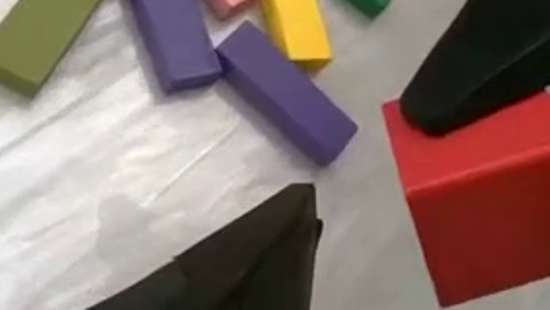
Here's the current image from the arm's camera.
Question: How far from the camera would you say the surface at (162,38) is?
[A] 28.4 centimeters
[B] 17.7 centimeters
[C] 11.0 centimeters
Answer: [A]

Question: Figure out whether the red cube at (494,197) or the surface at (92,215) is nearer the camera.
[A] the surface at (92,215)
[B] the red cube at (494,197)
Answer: [B]

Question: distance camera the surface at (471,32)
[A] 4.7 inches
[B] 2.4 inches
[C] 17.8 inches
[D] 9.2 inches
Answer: [A]

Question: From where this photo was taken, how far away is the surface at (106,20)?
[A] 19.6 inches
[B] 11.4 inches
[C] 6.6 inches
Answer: [B]

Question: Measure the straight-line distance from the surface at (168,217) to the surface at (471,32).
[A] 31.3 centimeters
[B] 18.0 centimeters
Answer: [B]

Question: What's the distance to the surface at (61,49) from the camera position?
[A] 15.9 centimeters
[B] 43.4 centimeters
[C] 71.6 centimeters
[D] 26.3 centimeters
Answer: [D]

